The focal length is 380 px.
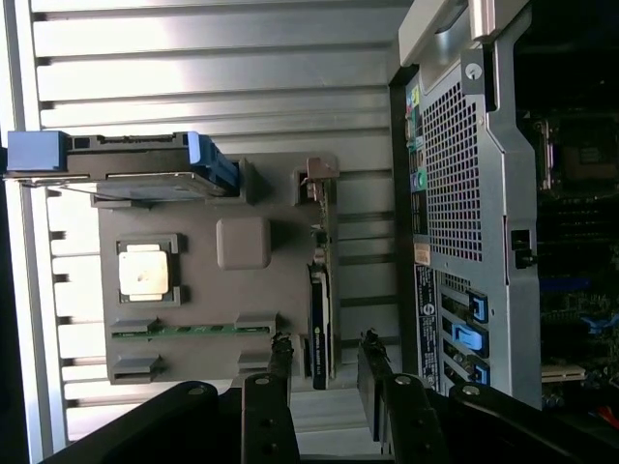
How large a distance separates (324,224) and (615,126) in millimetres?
290

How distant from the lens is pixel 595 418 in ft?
1.084

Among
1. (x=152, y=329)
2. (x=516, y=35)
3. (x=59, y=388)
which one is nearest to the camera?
(x=516, y=35)

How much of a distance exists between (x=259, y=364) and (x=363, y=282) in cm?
12.0

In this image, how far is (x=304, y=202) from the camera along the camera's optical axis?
34.6 centimetres

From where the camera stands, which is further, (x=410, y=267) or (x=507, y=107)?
(x=410, y=267)

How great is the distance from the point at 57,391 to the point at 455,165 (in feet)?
1.320

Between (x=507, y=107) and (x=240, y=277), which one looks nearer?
(x=507, y=107)

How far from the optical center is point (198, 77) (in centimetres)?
35.0

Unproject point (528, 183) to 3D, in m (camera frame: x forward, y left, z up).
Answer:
(0.190, -0.111, 0.027)

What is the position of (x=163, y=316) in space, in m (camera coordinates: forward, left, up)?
(0.349, 0.133, -0.074)

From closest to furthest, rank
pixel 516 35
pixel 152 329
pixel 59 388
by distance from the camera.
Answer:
1. pixel 516 35
2. pixel 152 329
3. pixel 59 388

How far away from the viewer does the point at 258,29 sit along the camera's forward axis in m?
0.348

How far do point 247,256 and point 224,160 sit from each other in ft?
0.266

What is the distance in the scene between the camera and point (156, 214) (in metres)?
0.345

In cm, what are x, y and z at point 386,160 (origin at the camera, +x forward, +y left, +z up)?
(35.7, -7.3, 7.1)

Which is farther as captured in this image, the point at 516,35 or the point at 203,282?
the point at 203,282

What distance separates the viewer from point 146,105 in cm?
35.0

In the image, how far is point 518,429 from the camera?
0.082m

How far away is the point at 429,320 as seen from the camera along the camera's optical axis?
345mm

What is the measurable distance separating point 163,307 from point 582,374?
38.3 centimetres

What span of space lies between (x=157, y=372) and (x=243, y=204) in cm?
17.1

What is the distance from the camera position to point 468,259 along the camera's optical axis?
0.773 feet
